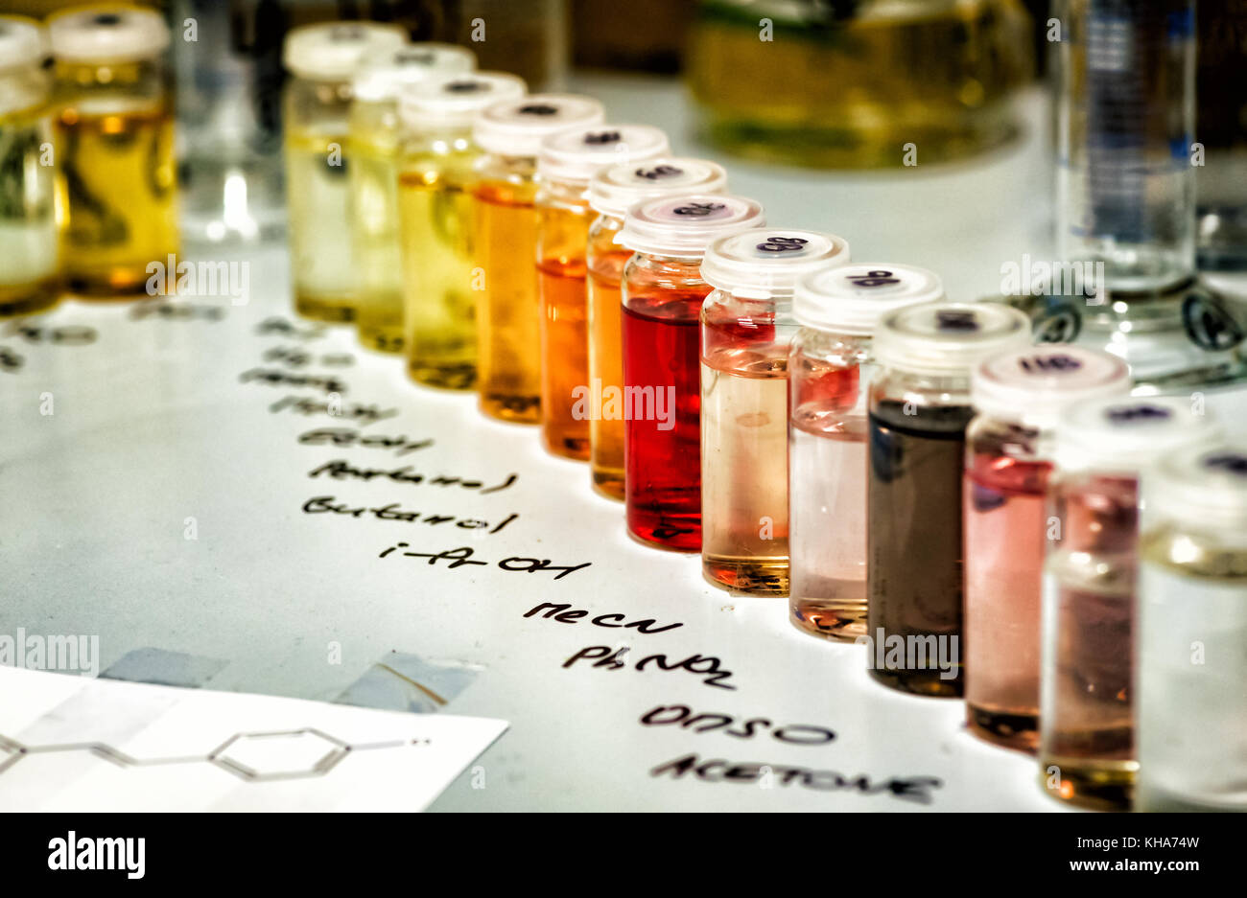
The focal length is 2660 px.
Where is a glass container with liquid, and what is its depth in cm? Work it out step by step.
Pixel: (1098, 591)
Opposite edges: (1076, 805), (1121, 402)
Span in pixels = √((1121 - 1076)² + (805 - 402)²) = 406 px
Physical span ≈ 5.8 cm
Distance from the camera = focal length × physical span / span in pixels = 2660 × 5.8 / 406 = 38.0 cm
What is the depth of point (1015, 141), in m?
0.69
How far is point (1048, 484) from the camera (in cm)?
38.4
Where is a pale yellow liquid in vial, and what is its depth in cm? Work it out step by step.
Pixel: (437, 274)
Opposite edges: (433, 165), (445, 389)
Span in pixels = √((445 - 433)² + (389 - 165)²) = 224 px
Physical span ≈ 4.6 cm
Distance from the camera = focal length × physical span / span in pixels = 2660 × 4.6 / 224 = 54.6 cm
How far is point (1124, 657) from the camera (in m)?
0.38
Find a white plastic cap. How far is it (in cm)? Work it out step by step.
Pixel: (1046, 382)
Opposite edges: (971, 393), (1129, 370)
Span in pixels = √((1129 - 971)² + (393 - 370)²) = 160 px
Physical span ≈ 2.3 cm
Distance from the camera = focal length × physical span / span in pixels = 2660 × 2.3 / 160 = 38.2 cm
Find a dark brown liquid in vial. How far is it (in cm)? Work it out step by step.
Pixel: (917, 545)
Opposite edges: (917, 408), (917, 693)
Span in pixels = 693 - 408 = 285 px
Physical span ≈ 4.4 cm
Distance from the camera = focal length × physical span / span in pixels = 2660 × 4.4 / 285 = 41.1 cm
